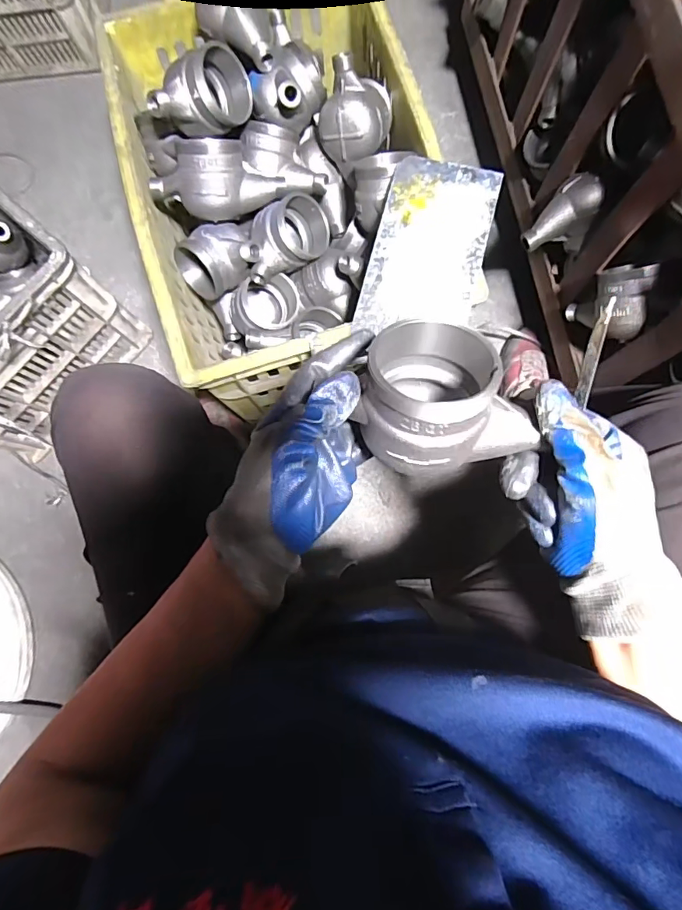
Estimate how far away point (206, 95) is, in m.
0.509
